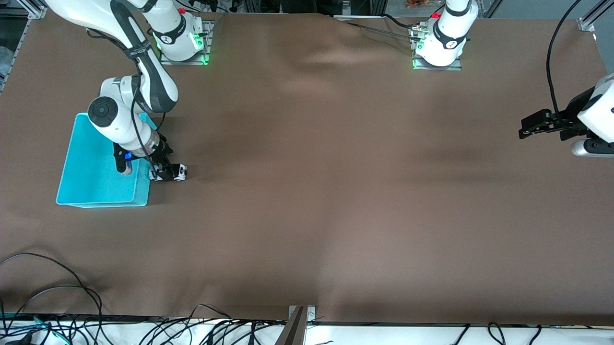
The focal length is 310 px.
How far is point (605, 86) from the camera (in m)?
0.489
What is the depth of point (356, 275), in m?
0.997
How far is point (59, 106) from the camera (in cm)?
119.6
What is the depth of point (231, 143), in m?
1.146
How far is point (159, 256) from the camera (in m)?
1.014
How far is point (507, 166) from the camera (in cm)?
111.2
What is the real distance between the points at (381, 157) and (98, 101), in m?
0.853
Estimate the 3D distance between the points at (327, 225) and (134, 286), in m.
0.639
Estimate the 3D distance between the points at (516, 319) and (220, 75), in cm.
131.9
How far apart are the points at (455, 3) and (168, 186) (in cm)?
112.5
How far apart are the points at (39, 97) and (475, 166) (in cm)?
165.5
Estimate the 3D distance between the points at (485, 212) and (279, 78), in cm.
88.4
